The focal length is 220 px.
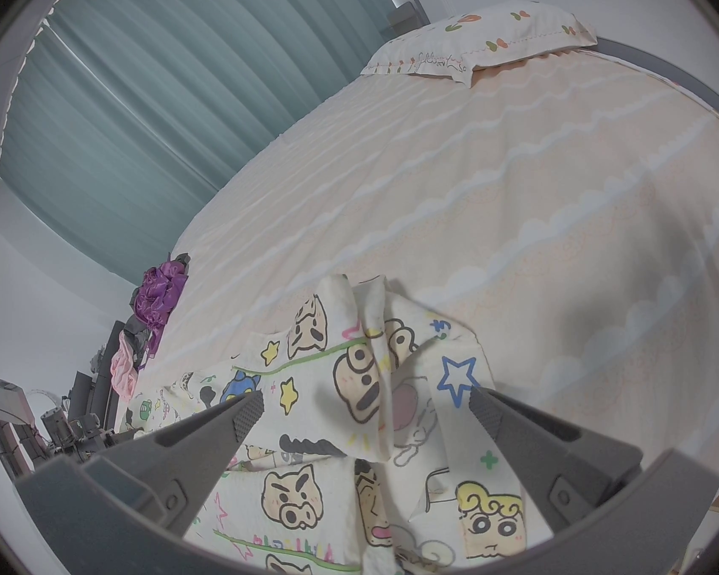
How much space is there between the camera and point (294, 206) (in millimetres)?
318

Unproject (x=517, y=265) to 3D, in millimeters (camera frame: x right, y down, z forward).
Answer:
(96, -13, 115)

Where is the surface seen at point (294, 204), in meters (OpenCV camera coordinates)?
(-0.102, -0.130, 0.324)

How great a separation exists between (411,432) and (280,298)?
178 mm

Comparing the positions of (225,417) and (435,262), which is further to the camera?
(435,262)

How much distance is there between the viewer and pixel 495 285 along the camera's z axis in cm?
11.8

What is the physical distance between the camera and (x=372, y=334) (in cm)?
11.1

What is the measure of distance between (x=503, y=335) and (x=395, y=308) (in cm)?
6.2

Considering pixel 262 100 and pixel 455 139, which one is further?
pixel 262 100

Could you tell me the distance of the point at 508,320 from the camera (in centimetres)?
10.5

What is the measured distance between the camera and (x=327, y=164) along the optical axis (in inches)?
13.30

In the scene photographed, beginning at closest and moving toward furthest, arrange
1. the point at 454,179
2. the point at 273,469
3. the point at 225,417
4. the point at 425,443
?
the point at 225,417
the point at 425,443
the point at 273,469
the point at 454,179

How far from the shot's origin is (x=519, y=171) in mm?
140

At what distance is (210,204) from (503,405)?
144.5 centimetres

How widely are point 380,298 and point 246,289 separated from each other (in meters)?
0.224

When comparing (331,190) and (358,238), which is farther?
(331,190)

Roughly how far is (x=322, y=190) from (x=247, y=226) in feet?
0.671

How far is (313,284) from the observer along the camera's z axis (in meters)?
0.205

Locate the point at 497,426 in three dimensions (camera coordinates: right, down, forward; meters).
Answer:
(0.049, 0.050, 0.062)

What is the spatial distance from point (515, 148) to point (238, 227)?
0.498m

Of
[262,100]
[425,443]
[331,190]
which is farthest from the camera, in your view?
[262,100]

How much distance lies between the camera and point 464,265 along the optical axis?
0.135 meters

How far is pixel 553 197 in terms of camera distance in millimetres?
116
